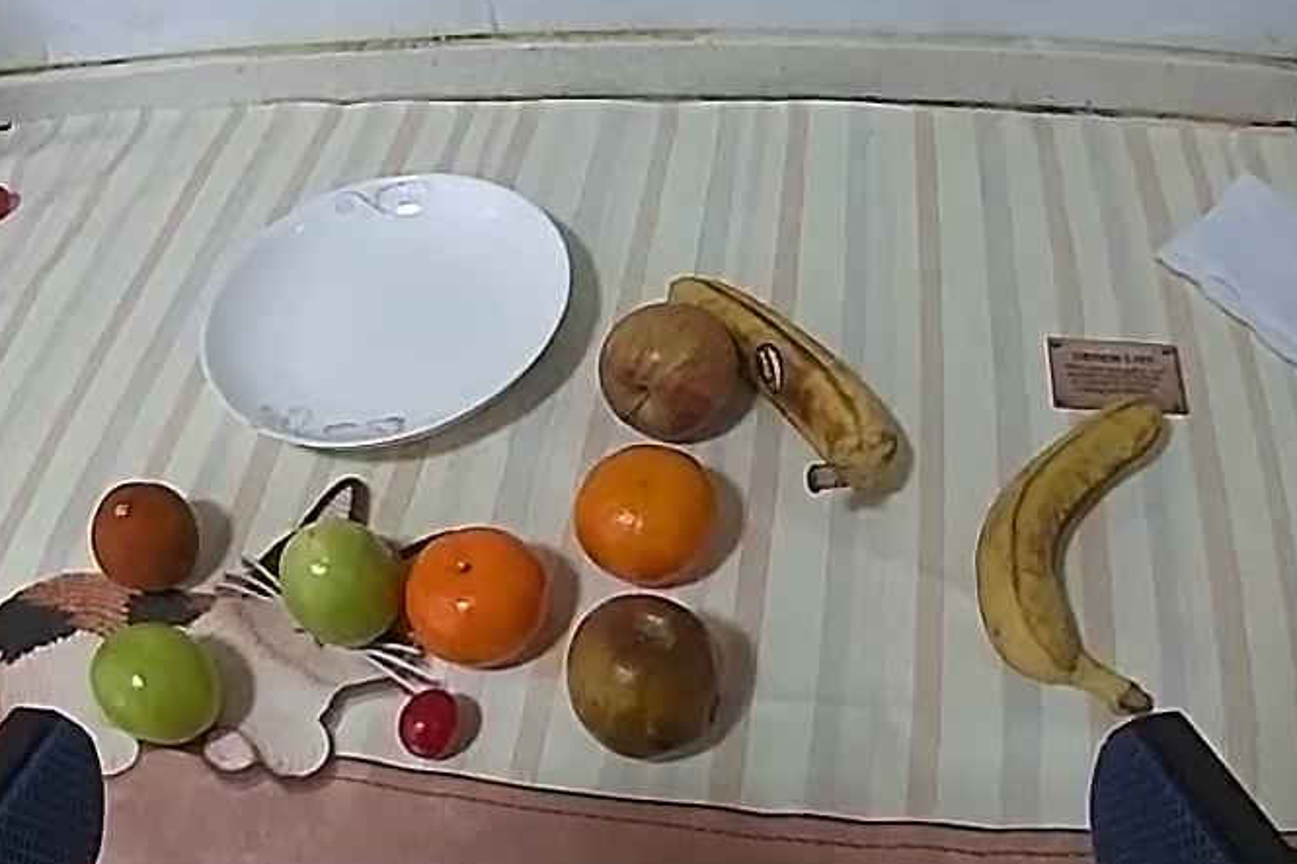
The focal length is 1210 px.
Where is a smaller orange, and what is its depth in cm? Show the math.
Location: (650, 510)
Opposite edges: (578, 491), (711, 536)
Apparent size = sqrt((711 - 578)**2 + (536 - 491)**2) = 140 px
True size ~ 6.2 cm
Distance from the camera = focal length * true size / apparent size = 1210 * 6.2 / 140 = 53.6 cm
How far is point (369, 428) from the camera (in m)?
0.612
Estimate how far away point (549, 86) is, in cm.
80.0
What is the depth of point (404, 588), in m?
0.530
